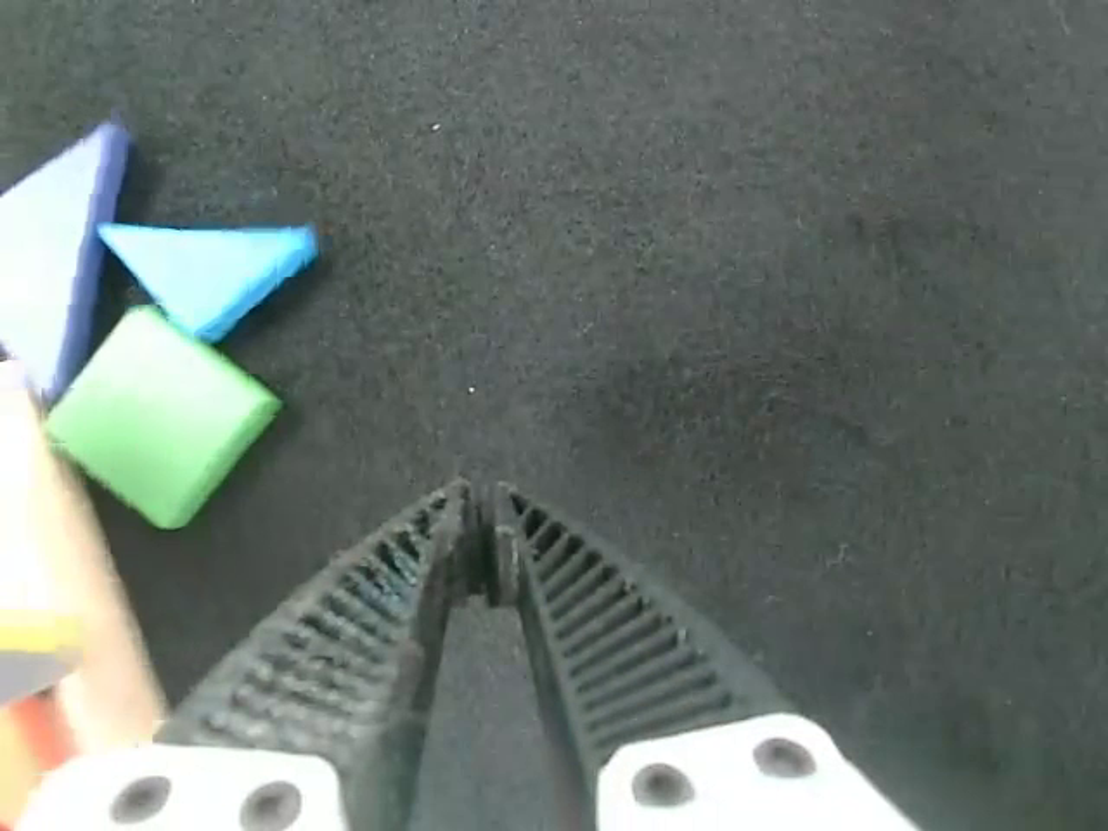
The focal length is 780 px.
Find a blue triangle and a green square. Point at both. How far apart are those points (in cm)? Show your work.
Blue triangle: pixel (217, 269), depth ≈ 17.9 cm
Green square: pixel (165, 416), depth ≈ 17.4 cm
Gap across the image ≈ 3.5 cm
Depth gap = 17.9 - 17.4 = 0.5 cm
Distance = √(gap across the image² + depth gap²) = √(3.5² + 0.5²) = 3.5 cm
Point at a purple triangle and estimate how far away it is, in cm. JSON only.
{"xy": [61, 260], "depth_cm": 18.2}
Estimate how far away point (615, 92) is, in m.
0.185
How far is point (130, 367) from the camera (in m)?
0.175
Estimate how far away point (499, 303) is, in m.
0.180
